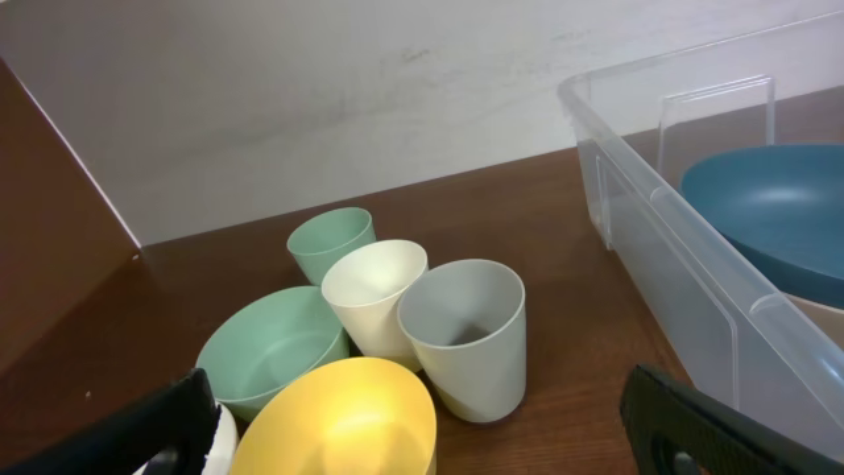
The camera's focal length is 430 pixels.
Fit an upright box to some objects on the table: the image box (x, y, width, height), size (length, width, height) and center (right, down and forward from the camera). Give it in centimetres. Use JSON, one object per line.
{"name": "gray cup", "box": [398, 260, 128, 162], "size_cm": [7.3, 7.3, 8.5], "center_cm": [3.4, 7.1, 26.9]}

